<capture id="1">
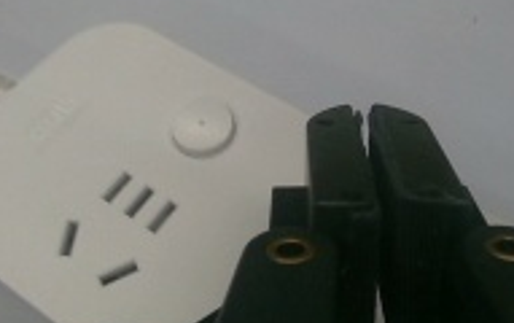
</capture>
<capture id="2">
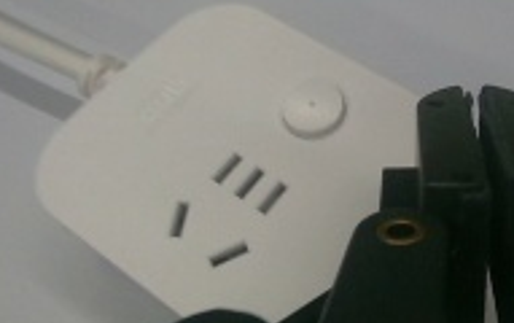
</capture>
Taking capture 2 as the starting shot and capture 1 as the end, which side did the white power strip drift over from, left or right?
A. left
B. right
B. right
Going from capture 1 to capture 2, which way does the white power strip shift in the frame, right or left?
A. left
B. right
B. right
